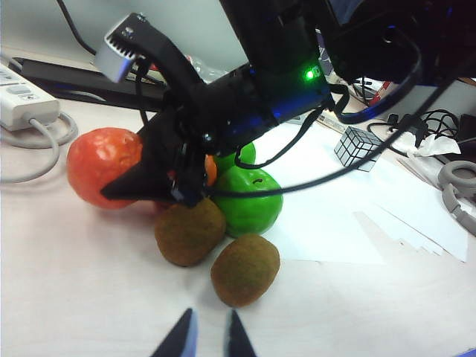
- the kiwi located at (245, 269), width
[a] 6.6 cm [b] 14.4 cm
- a
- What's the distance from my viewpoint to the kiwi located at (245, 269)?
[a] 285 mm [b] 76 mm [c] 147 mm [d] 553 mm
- a
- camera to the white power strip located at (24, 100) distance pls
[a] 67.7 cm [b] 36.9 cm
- b
